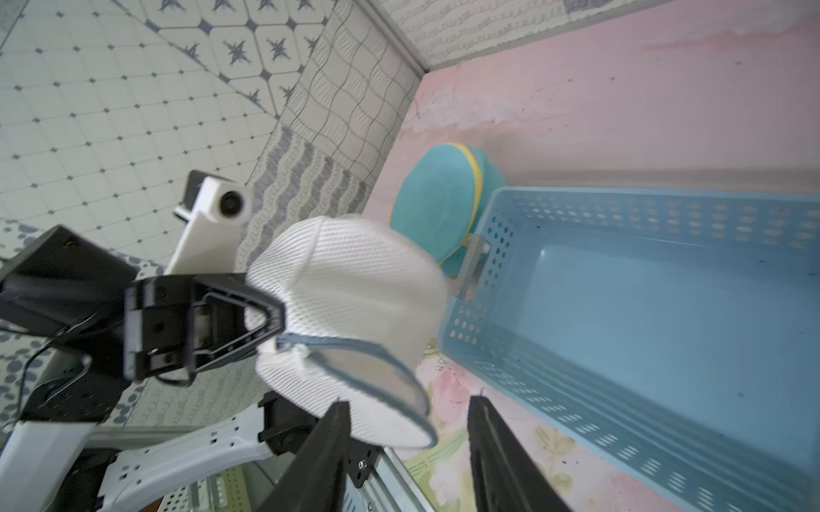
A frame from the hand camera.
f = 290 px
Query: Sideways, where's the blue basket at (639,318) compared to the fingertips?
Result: right 23.7 centimeters
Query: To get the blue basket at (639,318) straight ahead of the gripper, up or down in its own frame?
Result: down
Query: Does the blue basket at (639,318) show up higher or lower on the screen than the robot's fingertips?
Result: higher
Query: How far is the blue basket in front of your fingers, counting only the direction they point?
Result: 17.3 centimeters
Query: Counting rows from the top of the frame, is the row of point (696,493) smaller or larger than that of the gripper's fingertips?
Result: larger
